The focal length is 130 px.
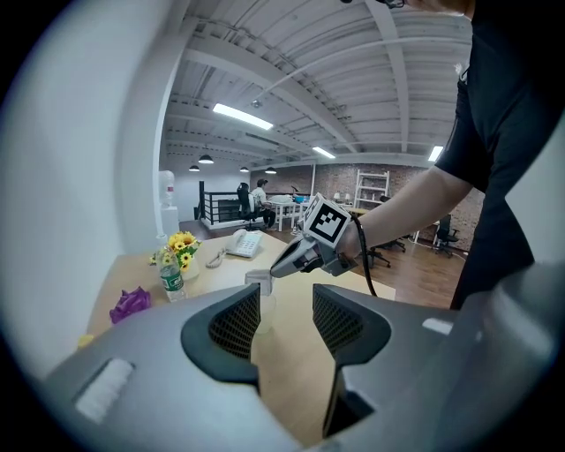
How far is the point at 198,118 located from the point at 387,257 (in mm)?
5075

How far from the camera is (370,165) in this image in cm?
398.3

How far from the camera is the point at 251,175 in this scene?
5.80 metres

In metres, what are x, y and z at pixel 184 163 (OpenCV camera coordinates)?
(-4.060, -2.439, 4.436)

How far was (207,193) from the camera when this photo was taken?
129.17 inches

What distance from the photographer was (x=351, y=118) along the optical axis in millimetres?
2465

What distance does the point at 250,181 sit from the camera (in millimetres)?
5820

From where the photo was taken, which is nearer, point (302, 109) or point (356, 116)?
point (302, 109)

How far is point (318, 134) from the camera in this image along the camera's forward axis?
3613mm

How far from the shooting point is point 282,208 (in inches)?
132.96

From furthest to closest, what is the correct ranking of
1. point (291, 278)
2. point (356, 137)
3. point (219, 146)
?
point (219, 146)
point (356, 137)
point (291, 278)

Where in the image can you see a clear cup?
[267,309]

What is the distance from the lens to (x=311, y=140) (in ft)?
13.57

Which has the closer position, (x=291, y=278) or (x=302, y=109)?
(x=291, y=278)

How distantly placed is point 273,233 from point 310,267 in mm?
3100

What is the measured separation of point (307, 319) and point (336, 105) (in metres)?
3.42

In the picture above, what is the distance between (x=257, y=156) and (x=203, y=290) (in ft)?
19.95

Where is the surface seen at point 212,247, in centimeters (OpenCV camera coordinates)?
(-42.4, 14.5, 73.1)
